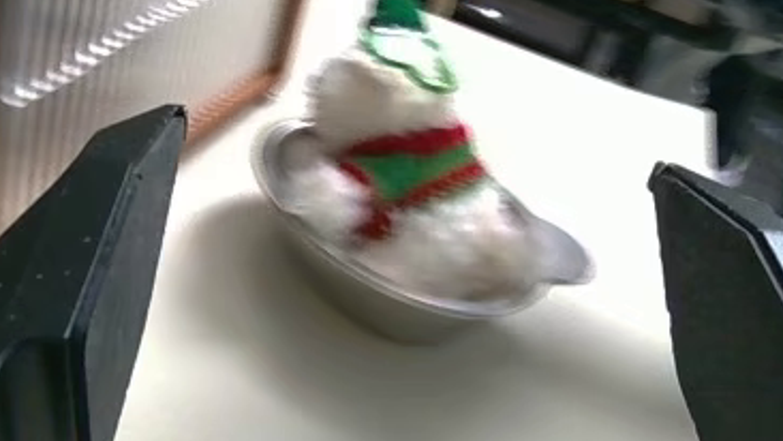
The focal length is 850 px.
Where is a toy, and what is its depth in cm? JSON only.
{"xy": [401, 191], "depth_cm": 34.9}
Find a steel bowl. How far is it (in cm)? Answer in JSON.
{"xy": [405, 317], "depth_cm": 32.6}
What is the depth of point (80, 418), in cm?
7.1
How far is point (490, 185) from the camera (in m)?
0.371
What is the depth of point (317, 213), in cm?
34.1
